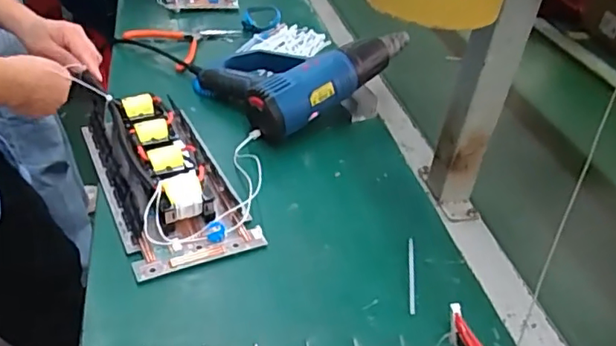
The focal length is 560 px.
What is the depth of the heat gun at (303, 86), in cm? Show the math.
Edge pixels: (197, 83), (408, 42)
Actual span ≈ 32.3 cm
Apparent span = √((408 - 197)² + (83 - 42)²) = 215 px
Depth = focal length · actual span / apparent span = 560 · 32.3 / 215 = 84.1 cm
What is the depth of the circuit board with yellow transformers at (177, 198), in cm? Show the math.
Edge pixels: (146, 92), (197, 265)
Actual span ≈ 21.2 cm
Apparent span = √((197 - 146)² + (265 - 92)²) = 180 px
Depth = focal length · actual span / apparent span = 560 · 21.2 / 180 = 66.0 cm
